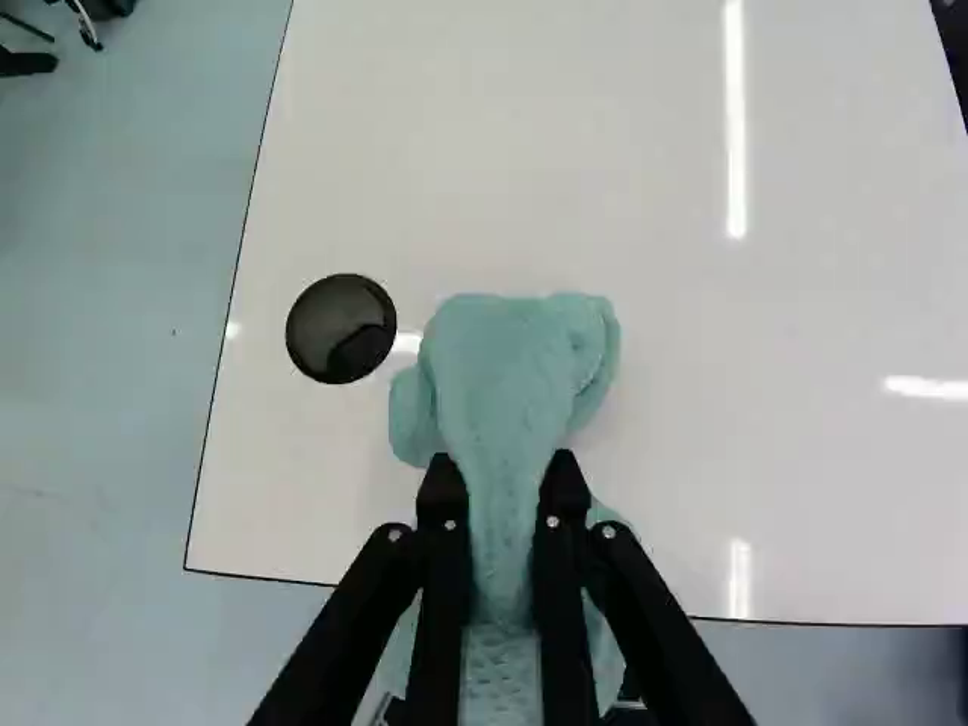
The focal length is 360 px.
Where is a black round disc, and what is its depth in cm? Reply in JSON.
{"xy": [341, 324], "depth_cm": 28.2}
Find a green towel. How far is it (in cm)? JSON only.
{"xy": [508, 377], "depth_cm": 14.9}
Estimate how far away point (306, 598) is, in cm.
94.9
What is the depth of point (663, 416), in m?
0.255
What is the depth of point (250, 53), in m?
1.287
